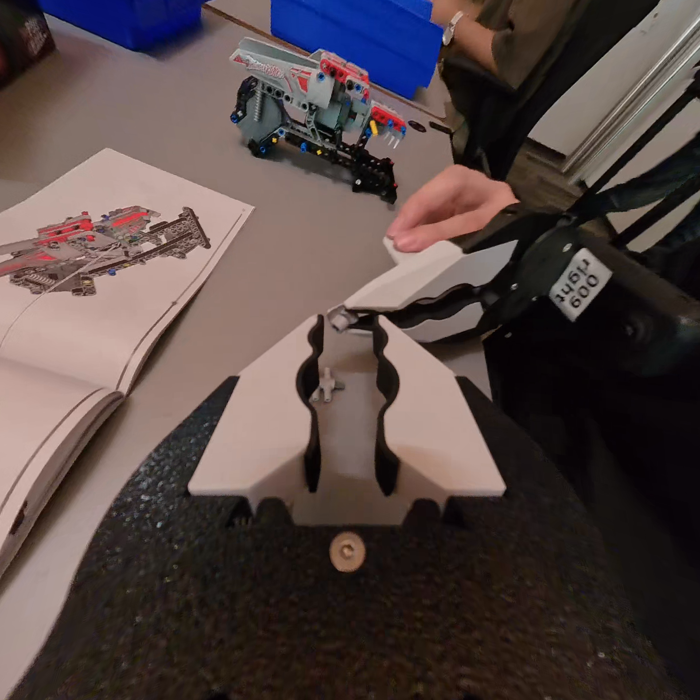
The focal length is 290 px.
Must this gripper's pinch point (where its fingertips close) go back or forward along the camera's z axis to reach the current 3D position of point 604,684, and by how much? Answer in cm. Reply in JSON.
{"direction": "back", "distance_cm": 11.5}

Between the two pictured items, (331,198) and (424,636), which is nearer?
(424,636)

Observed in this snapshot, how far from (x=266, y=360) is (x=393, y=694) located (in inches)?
3.33

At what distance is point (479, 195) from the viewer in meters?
0.191

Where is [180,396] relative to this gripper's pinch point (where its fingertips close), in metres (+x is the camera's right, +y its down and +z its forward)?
(-0.098, 0.041, 0.017)

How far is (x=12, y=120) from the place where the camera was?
0.758 feet

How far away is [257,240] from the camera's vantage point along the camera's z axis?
0.819ft

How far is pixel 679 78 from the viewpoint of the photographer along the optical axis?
2.431m

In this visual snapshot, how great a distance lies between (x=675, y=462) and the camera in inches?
7.18

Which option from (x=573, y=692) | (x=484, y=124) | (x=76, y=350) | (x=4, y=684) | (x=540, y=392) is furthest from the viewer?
(x=484, y=124)

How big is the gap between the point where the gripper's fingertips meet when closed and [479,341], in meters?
0.175

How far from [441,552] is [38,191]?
0.318m

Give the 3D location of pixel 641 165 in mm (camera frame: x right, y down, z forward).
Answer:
(2533, -1604, 2555)

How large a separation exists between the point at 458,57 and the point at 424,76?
485 mm

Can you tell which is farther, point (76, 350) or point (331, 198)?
point (331, 198)

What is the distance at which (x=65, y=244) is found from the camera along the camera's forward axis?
19.0 cm

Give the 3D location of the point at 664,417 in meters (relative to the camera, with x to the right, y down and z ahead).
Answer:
(0.209, 0.045, 0.195)

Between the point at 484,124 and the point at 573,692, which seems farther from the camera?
the point at 484,124

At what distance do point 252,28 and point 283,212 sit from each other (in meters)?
0.464

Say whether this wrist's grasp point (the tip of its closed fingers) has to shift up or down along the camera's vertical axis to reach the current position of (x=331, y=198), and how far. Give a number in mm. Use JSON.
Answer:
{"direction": "up", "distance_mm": 149}

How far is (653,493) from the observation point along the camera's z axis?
0.186 m

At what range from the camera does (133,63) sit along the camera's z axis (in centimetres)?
32.5

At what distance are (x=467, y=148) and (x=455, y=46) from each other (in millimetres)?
270

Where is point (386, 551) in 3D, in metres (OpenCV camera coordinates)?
(0.006, 0.034, 0.050)

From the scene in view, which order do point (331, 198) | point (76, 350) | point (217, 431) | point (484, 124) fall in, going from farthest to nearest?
point (484, 124), point (331, 198), point (76, 350), point (217, 431)

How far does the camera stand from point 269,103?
0.907ft

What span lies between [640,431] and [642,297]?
108 millimetres
